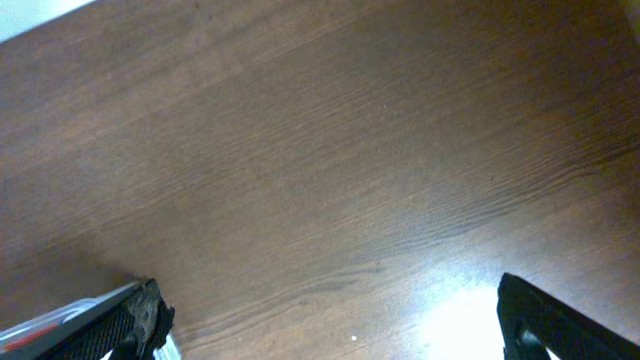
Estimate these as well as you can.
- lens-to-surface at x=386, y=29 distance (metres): 0.37
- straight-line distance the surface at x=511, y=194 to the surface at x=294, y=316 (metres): 0.29
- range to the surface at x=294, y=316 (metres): 0.37
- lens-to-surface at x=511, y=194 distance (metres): 0.37
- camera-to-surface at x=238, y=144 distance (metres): 0.37
